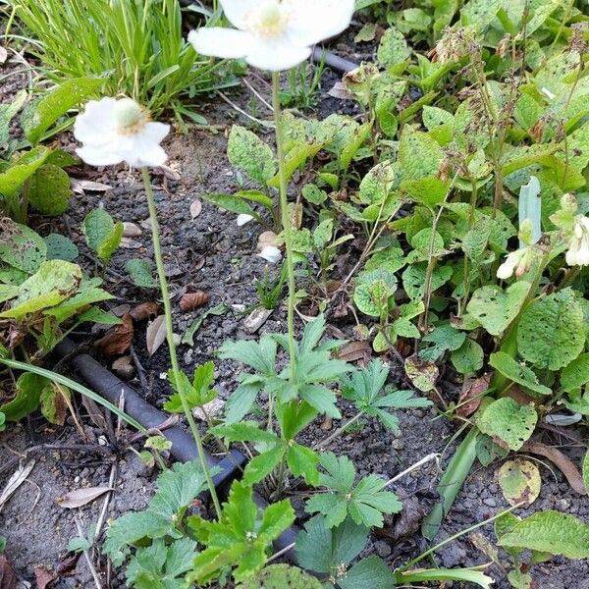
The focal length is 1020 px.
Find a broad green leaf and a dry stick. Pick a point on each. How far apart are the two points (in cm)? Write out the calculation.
Broad green leaf: pixel (57, 105), depth ~ 77.2 cm
Dry stick: pixel (384, 485), depth ~ 63.7 cm
Offset across the image ~ 35.2 cm
Depth offset = 77.2 - 63.7 = 13.5 cm
Straight-line distance = sqrt(offset across the image**2 + depth offset**2) = sqrt(35.2**2 + 13.5**2) = 37.7 cm
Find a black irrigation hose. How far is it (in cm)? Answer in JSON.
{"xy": [156, 419], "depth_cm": 71.6}
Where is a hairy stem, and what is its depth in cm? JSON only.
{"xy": [171, 336], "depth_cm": 57.1}
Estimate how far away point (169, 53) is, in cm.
90.9
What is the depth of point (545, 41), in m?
0.979
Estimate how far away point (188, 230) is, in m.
0.858
